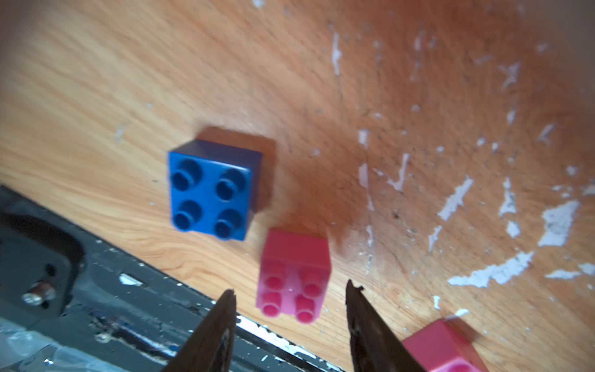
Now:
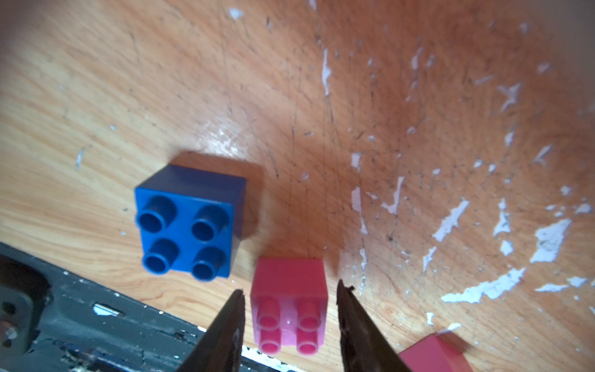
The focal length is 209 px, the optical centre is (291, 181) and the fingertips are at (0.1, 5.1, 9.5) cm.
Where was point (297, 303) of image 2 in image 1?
[301, 273]
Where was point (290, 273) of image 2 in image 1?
[299, 244]
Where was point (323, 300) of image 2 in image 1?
[326, 273]
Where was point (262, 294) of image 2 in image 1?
[272, 258]
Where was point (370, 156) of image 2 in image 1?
[376, 133]
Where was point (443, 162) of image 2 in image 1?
[446, 140]
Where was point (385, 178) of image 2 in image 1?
[391, 155]
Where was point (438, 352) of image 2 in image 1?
[447, 341]
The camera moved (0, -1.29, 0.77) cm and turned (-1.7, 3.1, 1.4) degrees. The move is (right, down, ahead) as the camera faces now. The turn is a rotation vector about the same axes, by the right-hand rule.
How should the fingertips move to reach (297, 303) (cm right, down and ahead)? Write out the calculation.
In image 1: (301, 273)
Lens distortion: small
Corrected for the turn = (301, 273) rotated by (1.7, -3.1, -1.4) degrees = (292, 265)
Parallax in y = 265 - 303 = -38 px
Pixels from centre = 265 - 181 = 84 px
Depth = (focal length * move down - pixels from centre * move ahead) / parallax = (209 * (-1.29) - 84 * 0.77) / (-38) = (-269.61 - 64.68) / (-38) = -334.29 / (-38) = 8.8 cm
Right of the camera ~ 0.2 cm
Down from the camera ~ 4.8 cm
Offset = (right, down, depth) - fingertips = (0.2, 4.8, 8.8) - (0.1, 5.1, 9.5) = (0.1, -0.3, -0.7) cm
Is that point where the fingertips would close? yes
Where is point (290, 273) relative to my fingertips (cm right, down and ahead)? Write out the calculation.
In image 1: (299, 244)
Lens distortion: small
Corrected for the turn = (299, 244) rotated by (1.7, -3.1, -1.4) degrees = (289, 237)
Parallax in y = 237 - 273 = -36 px
Pixels from centre = 237 - 181 = 56 px
Depth = (focal length * move down - pixels from centre * move ahead) / parallax = (209 * (-1.29) - 56 * 0.77) / (-36) = (-269.61 - 43.12) / (-36) = -312.73 / (-36) = 8.7 cm
Right of the camera ~ 0.0 cm
Down from the camera ~ 3.6 cm
Offset = (right, down, depth) - fingertips = (0.0, 3.6, 8.7) - (0.1, 5.1, 9.5) = (-0.1, -1.5, -0.8) cm
Is that point where the fingertips would close? maybe
